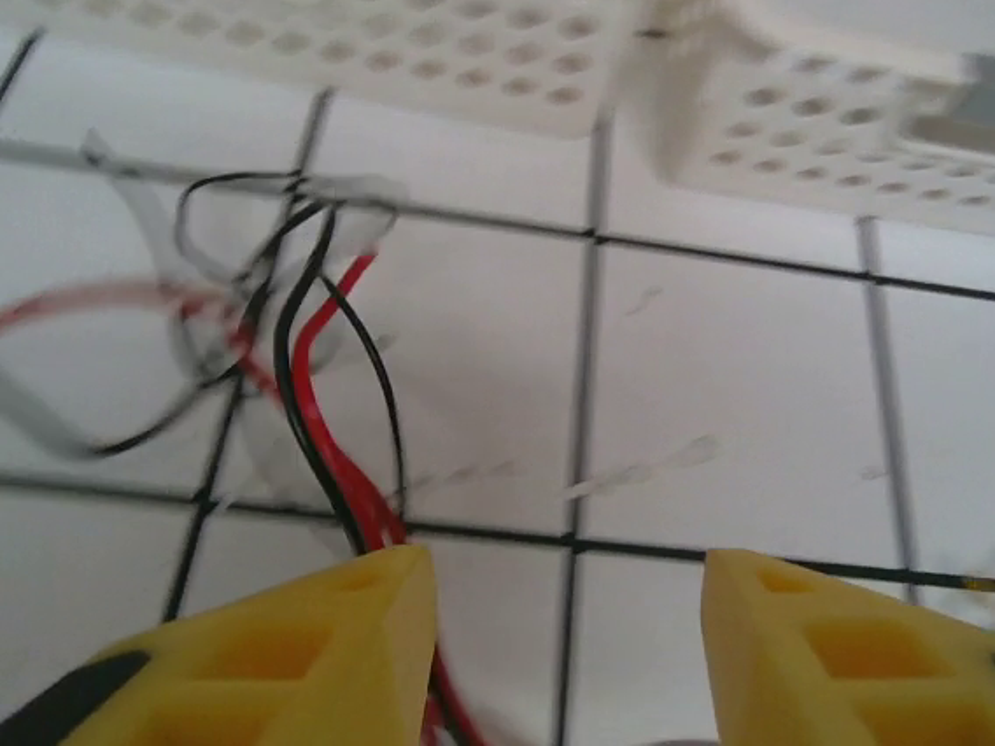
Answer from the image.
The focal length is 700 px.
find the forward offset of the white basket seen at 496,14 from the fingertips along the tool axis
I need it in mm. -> 143
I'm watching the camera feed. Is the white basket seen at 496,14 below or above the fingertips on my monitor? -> above
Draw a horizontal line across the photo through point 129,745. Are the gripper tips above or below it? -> above
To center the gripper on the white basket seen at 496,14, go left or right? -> left
